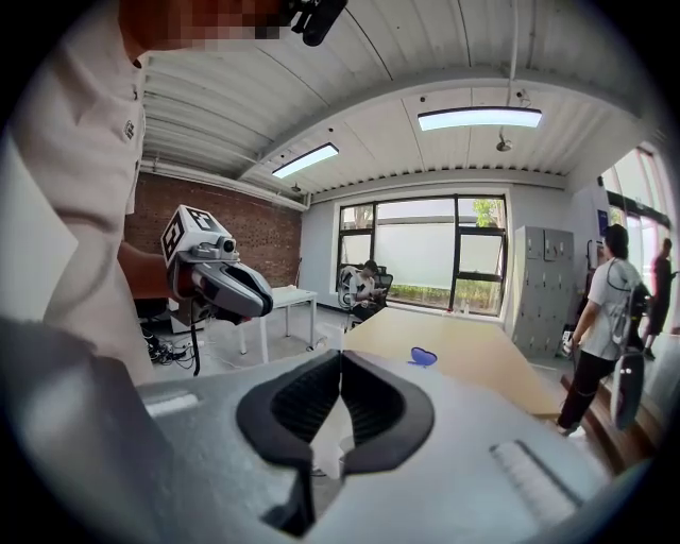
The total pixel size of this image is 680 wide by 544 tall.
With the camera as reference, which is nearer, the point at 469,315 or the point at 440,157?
the point at 440,157

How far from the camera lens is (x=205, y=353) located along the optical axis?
157.7 cm

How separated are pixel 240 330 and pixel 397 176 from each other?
3.784m

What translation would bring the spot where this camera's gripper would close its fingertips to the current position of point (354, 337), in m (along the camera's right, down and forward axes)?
(0.084, 0.341, 0.793)

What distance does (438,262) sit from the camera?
293.6 centimetres

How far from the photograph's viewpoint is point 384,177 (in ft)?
9.993

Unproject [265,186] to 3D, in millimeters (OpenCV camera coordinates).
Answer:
(-1875, -2074, 3452)

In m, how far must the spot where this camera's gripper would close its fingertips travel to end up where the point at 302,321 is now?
3.282

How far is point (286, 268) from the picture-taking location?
168.54 inches

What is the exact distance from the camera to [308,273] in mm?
4490

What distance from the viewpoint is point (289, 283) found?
4.409m

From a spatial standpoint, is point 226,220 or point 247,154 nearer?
point 247,154

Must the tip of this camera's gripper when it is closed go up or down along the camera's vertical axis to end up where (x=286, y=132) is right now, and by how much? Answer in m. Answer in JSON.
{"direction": "up", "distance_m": 2.022}

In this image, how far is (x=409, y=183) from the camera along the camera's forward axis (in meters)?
2.769

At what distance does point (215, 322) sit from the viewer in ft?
8.278

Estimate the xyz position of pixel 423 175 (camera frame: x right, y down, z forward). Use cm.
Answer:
(157.4, -182.1, 260.7)

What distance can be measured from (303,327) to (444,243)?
10.457 ft

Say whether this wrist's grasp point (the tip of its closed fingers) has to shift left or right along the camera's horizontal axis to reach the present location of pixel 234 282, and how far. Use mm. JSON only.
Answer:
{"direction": "left", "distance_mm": 121}

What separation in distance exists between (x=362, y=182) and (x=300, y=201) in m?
1.951

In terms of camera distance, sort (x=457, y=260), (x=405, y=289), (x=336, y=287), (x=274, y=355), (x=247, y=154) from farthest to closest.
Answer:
(x=336, y=287), (x=405, y=289), (x=457, y=260), (x=247, y=154), (x=274, y=355)

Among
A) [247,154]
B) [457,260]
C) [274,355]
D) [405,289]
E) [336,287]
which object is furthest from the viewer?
[336,287]

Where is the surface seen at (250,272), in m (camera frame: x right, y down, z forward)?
(-0.136, 0.003, 0.220)

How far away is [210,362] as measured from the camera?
1435 mm

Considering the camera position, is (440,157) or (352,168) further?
(352,168)

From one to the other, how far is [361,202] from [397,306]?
260.5 cm

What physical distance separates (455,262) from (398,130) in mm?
2496

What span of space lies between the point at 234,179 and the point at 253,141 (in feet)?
4.343
